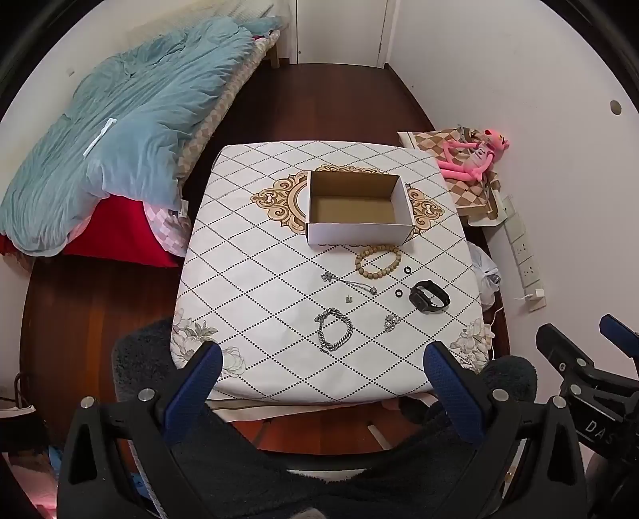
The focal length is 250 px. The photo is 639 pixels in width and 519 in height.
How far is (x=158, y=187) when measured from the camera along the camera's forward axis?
0.437 meters

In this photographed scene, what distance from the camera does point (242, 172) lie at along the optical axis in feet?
1.695

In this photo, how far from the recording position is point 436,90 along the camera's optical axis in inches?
42.63

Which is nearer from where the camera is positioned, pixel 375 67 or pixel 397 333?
pixel 397 333

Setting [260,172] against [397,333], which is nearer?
[397,333]

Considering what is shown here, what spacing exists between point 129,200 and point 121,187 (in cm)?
7.0

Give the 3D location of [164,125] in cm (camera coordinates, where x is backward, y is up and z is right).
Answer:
(-42.9, 35.9, -38.5)

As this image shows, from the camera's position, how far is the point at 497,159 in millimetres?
735

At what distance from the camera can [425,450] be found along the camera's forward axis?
26.0 centimetres

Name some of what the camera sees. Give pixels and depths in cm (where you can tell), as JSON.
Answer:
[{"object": "table", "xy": [260, 288], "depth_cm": 40.9}, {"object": "thin silver necklace", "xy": [348, 282]}, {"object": "black watch", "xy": [429, 296], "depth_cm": 41.2}, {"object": "wooden bead bracelet", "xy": [378, 262]}, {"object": "blue duvet", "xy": [120, 132]}, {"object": "empty white cardboard box", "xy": [358, 208], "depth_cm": 48.0}]

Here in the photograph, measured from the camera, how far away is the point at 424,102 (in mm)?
1268

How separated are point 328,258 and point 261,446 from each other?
682mm

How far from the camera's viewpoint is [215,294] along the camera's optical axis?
0.401m

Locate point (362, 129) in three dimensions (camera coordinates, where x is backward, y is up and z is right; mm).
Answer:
(-1297, 864, 249)

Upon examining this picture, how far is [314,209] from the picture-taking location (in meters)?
0.473

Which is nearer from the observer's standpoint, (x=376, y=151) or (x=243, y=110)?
(x=376, y=151)

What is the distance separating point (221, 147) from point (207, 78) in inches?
25.19

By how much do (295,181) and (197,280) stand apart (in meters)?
0.289
